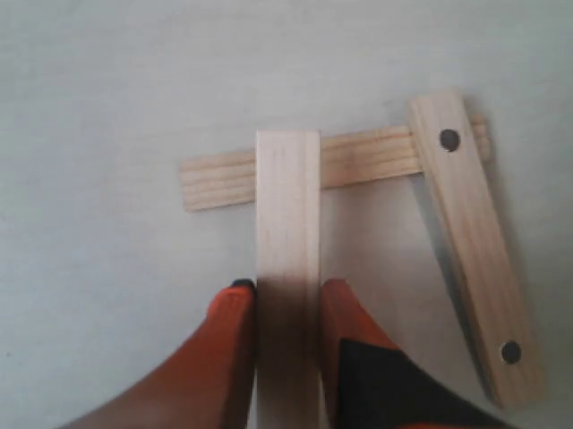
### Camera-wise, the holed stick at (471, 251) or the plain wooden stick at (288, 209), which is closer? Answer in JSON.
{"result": "plain wooden stick"}

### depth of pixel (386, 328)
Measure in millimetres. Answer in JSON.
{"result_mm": 148}

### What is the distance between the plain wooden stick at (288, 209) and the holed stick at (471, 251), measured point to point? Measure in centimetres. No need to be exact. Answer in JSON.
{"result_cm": 7}

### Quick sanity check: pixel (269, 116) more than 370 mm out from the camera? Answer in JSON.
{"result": false}

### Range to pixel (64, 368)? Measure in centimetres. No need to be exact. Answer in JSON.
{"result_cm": 14}

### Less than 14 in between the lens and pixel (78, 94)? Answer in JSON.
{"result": true}

